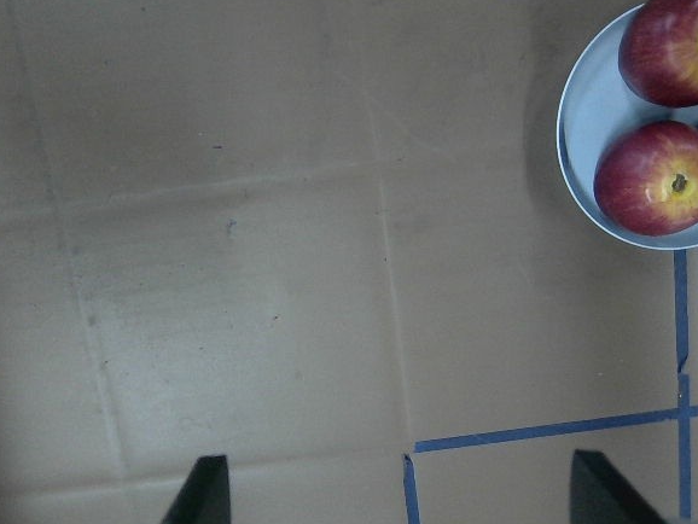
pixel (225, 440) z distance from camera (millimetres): 474
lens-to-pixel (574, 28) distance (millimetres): 419
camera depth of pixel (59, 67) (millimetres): 424
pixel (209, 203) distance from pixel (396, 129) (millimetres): 157
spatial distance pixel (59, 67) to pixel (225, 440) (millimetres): 322
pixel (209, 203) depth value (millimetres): 441
